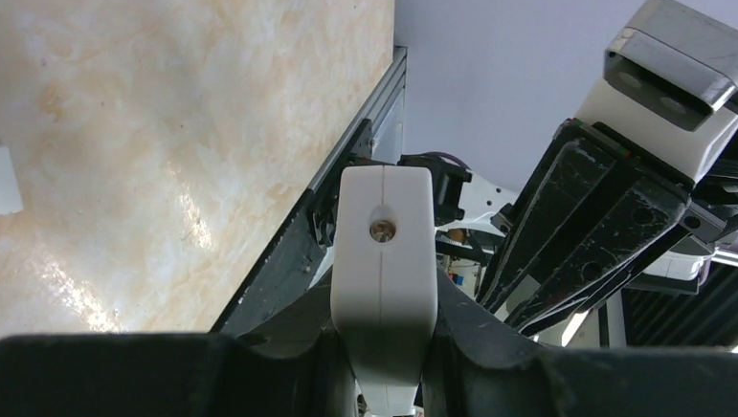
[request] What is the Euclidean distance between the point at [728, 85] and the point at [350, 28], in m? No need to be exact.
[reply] approx. 0.40 m
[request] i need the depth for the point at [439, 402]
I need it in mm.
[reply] approx. 79 mm
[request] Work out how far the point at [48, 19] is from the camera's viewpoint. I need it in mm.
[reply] approx. 166 mm
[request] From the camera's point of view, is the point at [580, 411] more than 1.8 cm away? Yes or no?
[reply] yes
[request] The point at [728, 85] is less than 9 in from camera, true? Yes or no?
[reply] yes
